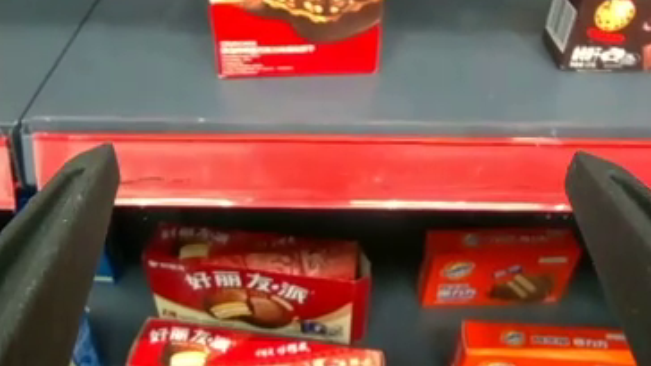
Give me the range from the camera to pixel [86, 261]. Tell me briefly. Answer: Maybe 10.1 centimeters.
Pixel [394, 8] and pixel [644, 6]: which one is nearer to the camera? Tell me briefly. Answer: Closer: pixel [644, 6]
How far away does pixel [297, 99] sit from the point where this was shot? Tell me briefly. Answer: Looks like 31.9 centimeters.
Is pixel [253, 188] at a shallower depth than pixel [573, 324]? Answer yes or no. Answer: yes
